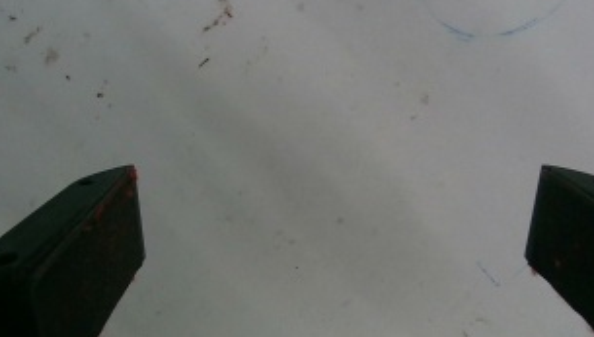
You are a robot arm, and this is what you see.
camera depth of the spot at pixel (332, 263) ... 18.0 centimetres
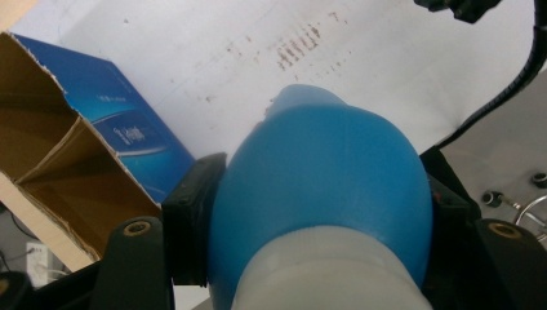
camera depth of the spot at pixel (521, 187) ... 118.7 centimetres
